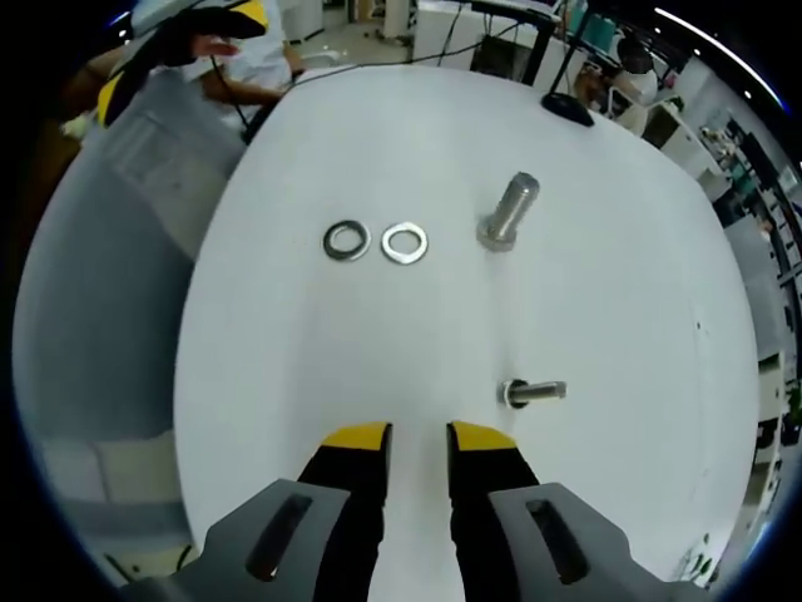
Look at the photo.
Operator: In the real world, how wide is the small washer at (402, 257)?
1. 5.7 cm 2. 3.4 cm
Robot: 2
